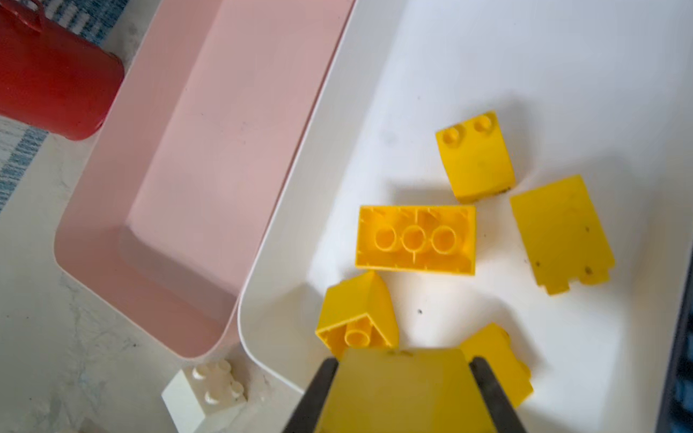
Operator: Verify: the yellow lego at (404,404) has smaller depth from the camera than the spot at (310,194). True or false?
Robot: True
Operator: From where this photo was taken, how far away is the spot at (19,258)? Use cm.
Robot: 40.3 cm
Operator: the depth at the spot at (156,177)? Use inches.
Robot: 12.9 in
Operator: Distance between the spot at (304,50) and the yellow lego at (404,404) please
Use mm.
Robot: 258 mm
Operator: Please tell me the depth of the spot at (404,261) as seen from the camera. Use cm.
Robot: 18.4 cm
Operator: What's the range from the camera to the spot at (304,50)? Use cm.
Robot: 27.6 cm
